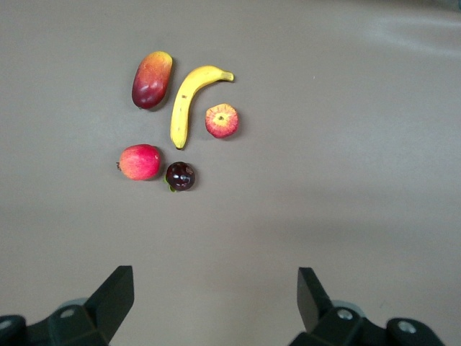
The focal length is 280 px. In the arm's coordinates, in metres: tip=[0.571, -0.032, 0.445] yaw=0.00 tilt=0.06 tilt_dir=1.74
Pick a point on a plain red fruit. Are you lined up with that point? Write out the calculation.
Plain red fruit: at (140, 160)
Spot straight below the gripper: (230, 197)
Error right in the picture ≈ -0.175 m
Error up in the picture ≈ 0.085 m
Picture right, in the arm's axes = (cos(yaw), sin(yaw)) = (cos(0.00), sin(0.00)) = (1.000, 0.000)
Picture up, in the arm's axes = (-sin(yaw), cos(yaw)) = (0.000, 1.000)
Move = error right × picture right + error up × picture up = -0.175 × (1.000, 0.000) + 0.085 × (0.000, 1.000) = (-0.175, 0.085) m
Target = tip + move = (0.571, -0.032) + (-0.175, 0.085) = (0.396, 0.053) m
Distance to move = √((-0.175)² + 0.085²) = 0.195 m
Lined up (within 0.02 m)? 0.195 ≥ 0.02, so no
